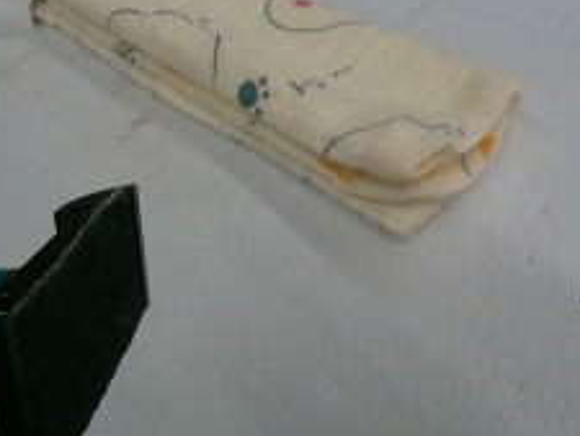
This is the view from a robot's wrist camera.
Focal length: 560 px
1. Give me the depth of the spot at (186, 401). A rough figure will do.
6 in
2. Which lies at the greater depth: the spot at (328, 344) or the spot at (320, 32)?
the spot at (320, 32)
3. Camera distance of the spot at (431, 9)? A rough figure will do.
10 in
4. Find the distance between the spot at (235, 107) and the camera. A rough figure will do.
8 in
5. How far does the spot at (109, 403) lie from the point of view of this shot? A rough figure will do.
7 in
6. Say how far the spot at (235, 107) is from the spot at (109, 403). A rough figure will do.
4 in
